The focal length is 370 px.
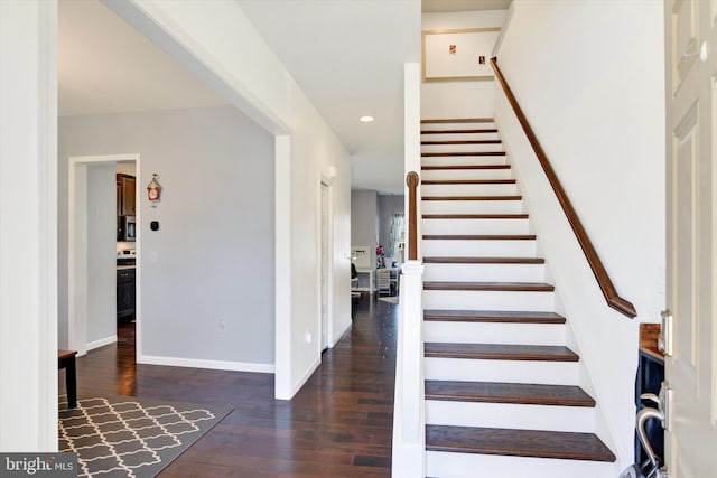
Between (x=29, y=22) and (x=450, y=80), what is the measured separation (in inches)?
219

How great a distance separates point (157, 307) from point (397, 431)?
10.6 feet

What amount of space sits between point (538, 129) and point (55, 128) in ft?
10.6

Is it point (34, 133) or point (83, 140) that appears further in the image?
point (83, 140)

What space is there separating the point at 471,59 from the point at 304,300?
4.58 metres

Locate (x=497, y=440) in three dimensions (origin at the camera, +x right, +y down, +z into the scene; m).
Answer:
(0.75, 1.08, 2.00)

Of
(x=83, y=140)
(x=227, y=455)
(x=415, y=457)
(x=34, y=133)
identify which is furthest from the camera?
(x=83, y=140)

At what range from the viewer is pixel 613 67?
1.85m

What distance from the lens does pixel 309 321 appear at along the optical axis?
12.6 ft

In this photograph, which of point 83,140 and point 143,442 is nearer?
point 143,442

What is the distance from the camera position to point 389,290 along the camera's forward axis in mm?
9672

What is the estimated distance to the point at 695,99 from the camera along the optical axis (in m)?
0.64

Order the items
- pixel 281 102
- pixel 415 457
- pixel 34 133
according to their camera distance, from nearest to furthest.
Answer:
pixel 34 133
pixel 415 457
pixel 281 102

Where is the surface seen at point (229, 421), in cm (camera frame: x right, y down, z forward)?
(-96, 135, 277)

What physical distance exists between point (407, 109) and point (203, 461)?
288 cm

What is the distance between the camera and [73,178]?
14.1ft

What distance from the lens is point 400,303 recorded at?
6.47ft

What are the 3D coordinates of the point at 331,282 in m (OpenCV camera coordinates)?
(-0.35, 0.56, 4.80)

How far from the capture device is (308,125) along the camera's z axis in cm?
377

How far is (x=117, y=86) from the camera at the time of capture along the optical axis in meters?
3.44

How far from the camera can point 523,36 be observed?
12.1ft

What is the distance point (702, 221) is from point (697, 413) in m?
0.32

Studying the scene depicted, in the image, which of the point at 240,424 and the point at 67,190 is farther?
the point at 67,190
